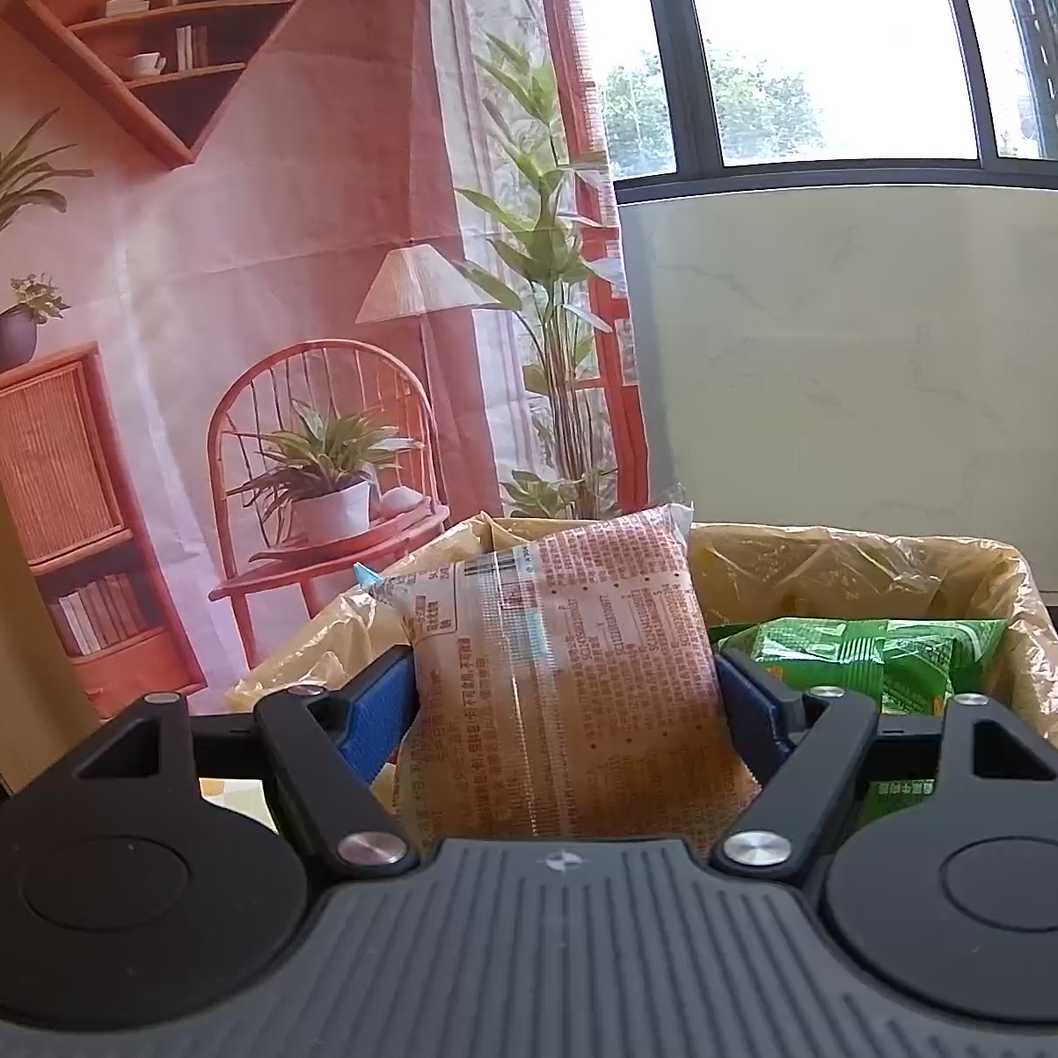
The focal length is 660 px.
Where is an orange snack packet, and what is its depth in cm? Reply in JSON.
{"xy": [568, 662], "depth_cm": 12.4}
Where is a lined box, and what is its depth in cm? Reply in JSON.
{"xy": [1009, 617], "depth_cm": 22.4}
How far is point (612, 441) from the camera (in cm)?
141.5
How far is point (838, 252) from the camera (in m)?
1.330
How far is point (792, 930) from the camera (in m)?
0.044
